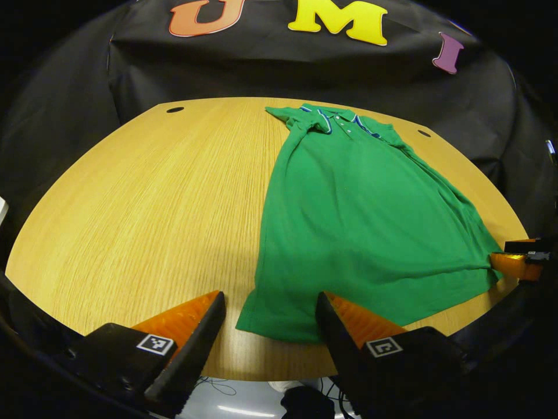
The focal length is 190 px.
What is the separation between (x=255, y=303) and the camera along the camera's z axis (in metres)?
0.127

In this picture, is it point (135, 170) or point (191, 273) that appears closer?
point (191, 273)

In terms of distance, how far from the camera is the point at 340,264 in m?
0.152

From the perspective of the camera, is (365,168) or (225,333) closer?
(225,333)

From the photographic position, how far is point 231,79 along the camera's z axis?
18.52 inches

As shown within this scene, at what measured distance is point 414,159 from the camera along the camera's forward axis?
0.301m

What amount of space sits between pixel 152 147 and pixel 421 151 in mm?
579

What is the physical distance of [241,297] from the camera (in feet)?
0.423

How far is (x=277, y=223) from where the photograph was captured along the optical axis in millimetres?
178

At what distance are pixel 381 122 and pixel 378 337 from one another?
1.931ft

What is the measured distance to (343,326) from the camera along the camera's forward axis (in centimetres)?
8.4

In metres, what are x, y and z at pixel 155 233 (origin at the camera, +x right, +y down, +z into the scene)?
(-0.124, 0.027, 0.156)

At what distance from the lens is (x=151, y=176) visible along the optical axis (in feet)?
0.698

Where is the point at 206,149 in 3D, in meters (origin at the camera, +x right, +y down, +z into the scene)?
(-0.115, -0.109, 0.266)

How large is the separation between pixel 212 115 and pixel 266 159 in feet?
0.851

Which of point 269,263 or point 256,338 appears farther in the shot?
point 269,263

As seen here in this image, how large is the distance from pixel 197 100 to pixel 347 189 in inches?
23.99
